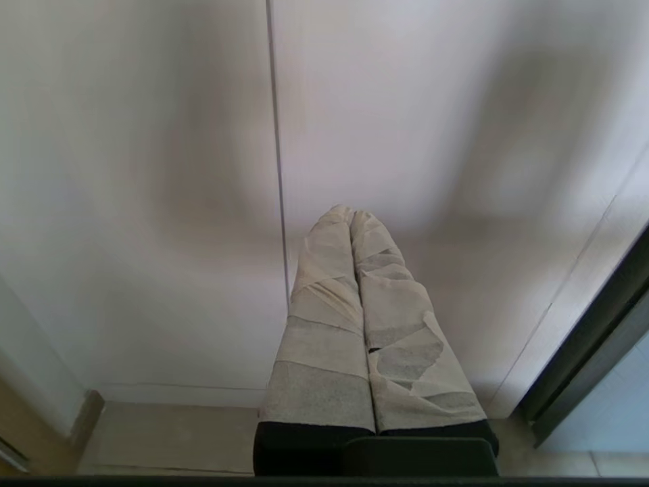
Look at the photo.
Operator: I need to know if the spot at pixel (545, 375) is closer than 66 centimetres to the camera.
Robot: no
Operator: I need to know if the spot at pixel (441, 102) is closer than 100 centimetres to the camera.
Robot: yes
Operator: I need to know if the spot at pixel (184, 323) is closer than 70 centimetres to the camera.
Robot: no
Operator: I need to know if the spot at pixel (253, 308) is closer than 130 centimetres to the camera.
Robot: yes
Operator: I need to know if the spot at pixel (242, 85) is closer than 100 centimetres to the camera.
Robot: yes
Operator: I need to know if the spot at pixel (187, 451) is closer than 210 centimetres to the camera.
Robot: yes
